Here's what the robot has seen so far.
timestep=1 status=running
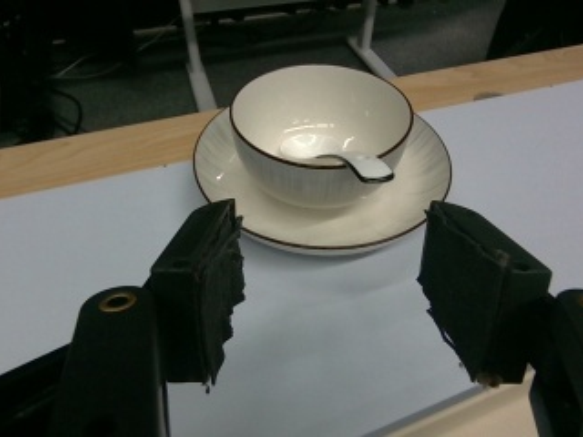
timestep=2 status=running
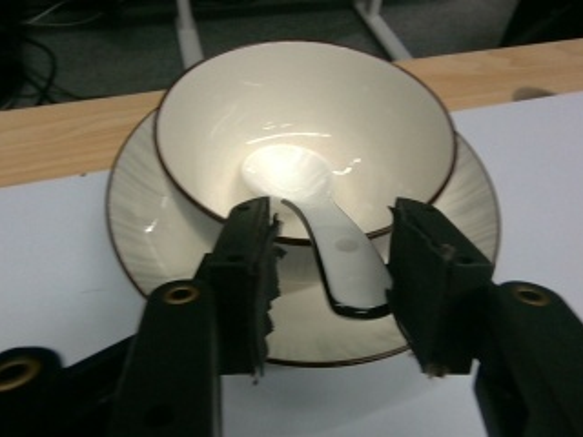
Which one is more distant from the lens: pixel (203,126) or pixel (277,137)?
pixel (277,137)

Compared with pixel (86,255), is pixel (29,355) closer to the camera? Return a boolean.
true

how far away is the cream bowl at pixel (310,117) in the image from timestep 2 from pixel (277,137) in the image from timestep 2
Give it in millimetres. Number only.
19

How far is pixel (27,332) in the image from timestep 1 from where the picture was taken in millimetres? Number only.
222

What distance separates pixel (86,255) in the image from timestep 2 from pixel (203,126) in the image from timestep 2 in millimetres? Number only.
87

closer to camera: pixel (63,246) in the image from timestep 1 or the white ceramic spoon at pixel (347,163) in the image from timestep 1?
white ceramic spoon at pixel (347,163) in the image from timestep 1

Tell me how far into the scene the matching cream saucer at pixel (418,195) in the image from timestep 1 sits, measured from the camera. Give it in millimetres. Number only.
276

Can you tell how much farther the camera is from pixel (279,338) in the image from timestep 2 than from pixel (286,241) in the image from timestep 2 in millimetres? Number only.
57

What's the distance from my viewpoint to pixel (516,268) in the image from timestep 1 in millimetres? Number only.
73

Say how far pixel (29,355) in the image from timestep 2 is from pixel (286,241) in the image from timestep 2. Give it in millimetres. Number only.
57

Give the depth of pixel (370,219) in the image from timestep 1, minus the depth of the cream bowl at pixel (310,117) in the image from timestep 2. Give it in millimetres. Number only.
74

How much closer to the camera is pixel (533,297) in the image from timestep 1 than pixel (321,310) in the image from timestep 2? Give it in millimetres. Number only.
101

